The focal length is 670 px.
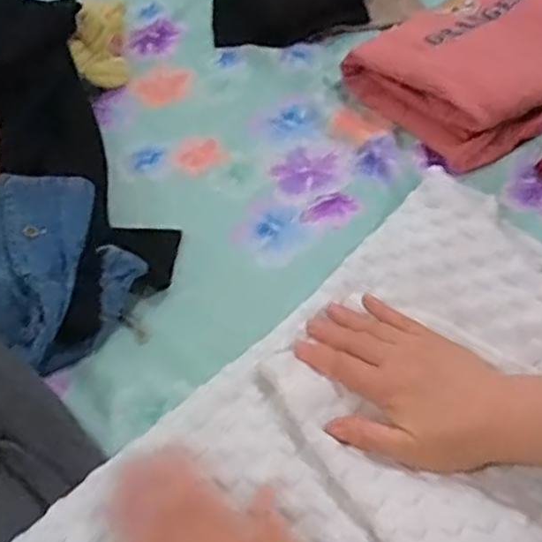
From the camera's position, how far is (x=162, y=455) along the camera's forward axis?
45.9 centimetres

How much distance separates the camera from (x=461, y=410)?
449 millimetres

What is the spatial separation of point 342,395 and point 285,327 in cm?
7.8

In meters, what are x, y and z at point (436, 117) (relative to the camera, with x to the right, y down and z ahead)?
(0.171, -0.158, 0.679)

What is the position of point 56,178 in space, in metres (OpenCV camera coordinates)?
(-0.182, -0.079, 0.569)

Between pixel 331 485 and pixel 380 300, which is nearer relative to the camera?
pixel 331 485

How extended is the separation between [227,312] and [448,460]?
217 millimetres

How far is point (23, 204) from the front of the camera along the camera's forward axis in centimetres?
55.3

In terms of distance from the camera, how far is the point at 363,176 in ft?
2.15

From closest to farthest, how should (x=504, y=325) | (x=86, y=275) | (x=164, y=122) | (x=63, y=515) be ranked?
(x=63, y=515) < (x=504, y=325) < (x=86, y=275) < (x=164, y=122)

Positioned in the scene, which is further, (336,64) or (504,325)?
(336,64)

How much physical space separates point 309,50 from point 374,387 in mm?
472

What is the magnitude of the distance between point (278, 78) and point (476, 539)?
0.54m

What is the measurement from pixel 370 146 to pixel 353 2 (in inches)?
9.67

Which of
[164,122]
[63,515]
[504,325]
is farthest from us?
[164,122]

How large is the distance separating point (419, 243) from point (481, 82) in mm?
202

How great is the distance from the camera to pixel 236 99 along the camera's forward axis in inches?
30.16

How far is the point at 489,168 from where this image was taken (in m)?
0.65

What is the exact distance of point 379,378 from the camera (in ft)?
1.59

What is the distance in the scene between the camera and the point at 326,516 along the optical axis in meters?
0.45

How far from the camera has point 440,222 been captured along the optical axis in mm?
563

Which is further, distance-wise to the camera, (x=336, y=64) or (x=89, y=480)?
(x=336, y=64)

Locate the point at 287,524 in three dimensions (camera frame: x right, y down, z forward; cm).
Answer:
(1.1, 16.2, 44.3)
